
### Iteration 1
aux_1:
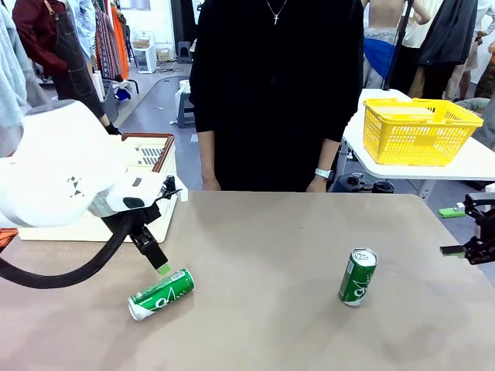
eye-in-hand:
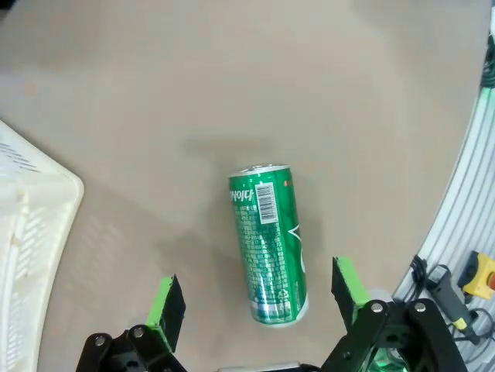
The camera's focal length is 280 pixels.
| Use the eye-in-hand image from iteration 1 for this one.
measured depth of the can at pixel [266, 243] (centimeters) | 21.2 |
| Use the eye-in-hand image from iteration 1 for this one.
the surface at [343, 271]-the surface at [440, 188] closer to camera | surface at [343, 271] |

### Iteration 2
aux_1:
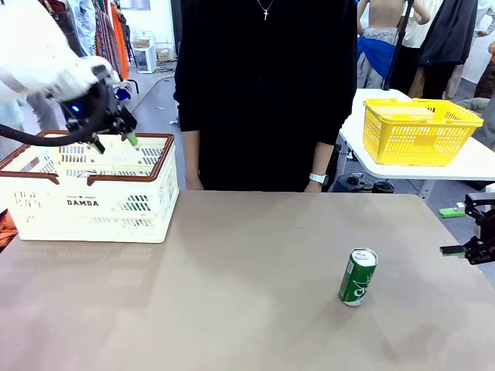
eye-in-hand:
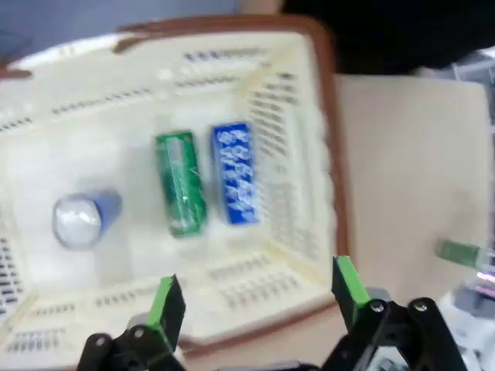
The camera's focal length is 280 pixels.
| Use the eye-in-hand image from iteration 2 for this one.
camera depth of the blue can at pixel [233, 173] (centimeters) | 34.4 |
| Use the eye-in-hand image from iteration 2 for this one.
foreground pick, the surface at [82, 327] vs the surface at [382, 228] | surface at [82, 327] |
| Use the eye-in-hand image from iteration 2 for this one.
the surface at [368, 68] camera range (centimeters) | 45.7 |
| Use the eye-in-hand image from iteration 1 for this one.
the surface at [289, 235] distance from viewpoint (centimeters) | 21.4 |
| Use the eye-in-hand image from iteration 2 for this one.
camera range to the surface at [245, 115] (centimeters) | 38.3 |
